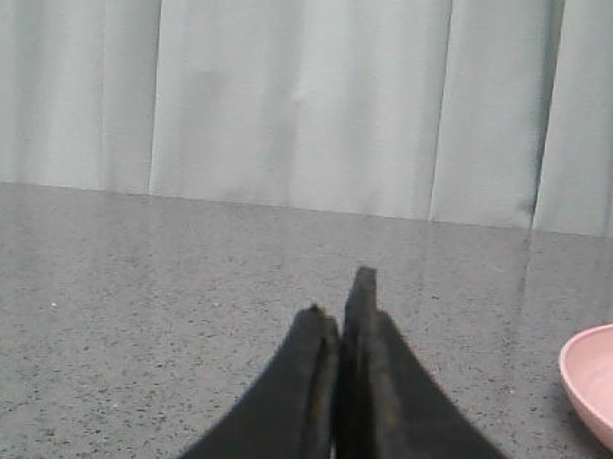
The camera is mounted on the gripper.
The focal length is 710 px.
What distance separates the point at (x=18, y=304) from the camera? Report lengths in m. Roughly 0.471m.
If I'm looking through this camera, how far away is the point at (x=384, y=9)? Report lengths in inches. Roughly 28.4in.
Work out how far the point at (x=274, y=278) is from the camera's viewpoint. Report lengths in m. Roughly 0.551m.
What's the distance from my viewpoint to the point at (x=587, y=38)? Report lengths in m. Roughly 0.709m.
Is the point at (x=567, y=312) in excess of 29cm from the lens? Yep.
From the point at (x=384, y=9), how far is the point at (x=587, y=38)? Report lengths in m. Roughly 0.210m.
